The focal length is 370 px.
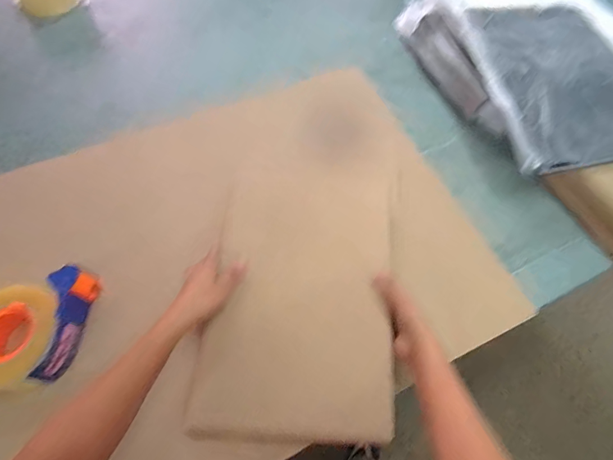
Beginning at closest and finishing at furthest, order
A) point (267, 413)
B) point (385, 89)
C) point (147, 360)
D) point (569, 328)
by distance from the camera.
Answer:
point (147, 360) → point (267, 413) → point (385, 89) → point (569, 328)

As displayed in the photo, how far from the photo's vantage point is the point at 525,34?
0.664 m

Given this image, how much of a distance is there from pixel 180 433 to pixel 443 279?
16.61 inches

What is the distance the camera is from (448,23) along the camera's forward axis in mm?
723

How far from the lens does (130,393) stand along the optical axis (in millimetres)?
428

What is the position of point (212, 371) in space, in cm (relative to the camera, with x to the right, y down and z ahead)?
(-12.2, 18.7, 49.6)

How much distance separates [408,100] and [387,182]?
0.254 meters

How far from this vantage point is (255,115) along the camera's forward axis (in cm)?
67.4

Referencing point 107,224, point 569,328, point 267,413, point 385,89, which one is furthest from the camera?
point 569,328

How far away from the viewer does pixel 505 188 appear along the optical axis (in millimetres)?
656

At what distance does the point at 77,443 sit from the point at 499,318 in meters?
0.554

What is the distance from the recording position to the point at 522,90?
0.607 meters

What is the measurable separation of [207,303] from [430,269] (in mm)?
332

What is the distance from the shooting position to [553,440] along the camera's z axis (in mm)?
1279

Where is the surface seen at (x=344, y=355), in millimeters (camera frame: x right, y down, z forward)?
(54, 174, 507)

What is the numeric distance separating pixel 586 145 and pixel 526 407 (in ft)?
3.940

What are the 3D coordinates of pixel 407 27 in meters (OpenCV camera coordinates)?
(0.236, -0.467, 0.835)

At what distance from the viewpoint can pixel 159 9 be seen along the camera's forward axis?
3.059 feet

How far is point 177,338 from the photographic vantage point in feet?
1.530

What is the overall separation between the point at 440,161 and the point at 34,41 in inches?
37.22

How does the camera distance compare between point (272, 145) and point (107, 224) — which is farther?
point (107, 224)

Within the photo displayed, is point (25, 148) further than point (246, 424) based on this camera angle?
Yes
